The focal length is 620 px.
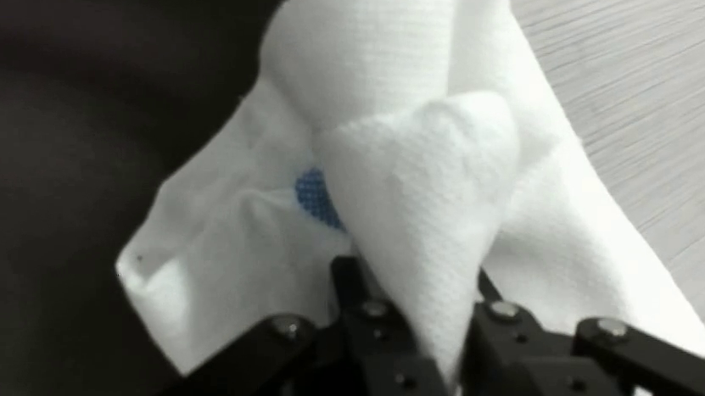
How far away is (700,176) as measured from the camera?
1.046 feet

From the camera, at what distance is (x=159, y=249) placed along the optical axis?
170mm

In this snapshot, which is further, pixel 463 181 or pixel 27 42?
pixel 27 42

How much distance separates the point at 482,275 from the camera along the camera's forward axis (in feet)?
0.51

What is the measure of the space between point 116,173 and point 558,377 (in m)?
0.13

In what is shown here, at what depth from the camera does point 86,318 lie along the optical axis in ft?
0.55

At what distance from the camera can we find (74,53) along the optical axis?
0.533 feet

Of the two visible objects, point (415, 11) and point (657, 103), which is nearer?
point (415, 11)

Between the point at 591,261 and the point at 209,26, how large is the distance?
11.8 centimetres

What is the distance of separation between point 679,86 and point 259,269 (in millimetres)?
244

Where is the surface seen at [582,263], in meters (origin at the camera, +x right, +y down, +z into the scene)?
(0.060, 0.017, 0.171)

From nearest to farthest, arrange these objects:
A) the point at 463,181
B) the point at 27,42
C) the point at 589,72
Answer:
1. the point at 463,181
2. the point at 27,42
3. the point at 589,72

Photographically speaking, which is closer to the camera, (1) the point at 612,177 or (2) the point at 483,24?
(2) the point at 483,24

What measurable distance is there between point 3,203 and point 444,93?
0.385ft

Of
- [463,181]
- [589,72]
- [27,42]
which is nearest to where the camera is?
[463,181]

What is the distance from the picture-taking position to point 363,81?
13.9cm

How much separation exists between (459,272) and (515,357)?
24 millimetres

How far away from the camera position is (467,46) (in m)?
0.15

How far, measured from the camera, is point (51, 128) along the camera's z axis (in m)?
0.17

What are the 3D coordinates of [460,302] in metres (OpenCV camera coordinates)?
(0.022, 0.022, 0.132)

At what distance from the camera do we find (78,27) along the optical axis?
0.16 m

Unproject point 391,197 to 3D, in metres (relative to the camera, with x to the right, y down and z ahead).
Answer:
(0.008, 0.000, 0.136)

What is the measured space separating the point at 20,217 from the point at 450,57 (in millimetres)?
119
